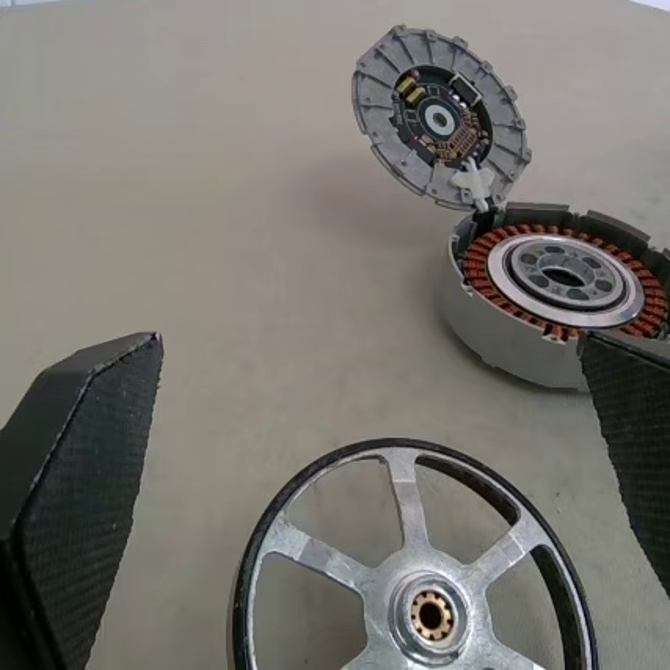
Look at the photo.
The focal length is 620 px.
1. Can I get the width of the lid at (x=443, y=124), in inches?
3.3
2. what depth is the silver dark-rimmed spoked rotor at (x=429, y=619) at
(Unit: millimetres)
130
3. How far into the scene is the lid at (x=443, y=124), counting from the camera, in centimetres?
26.4
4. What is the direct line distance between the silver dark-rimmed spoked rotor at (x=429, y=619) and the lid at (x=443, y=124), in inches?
7.8
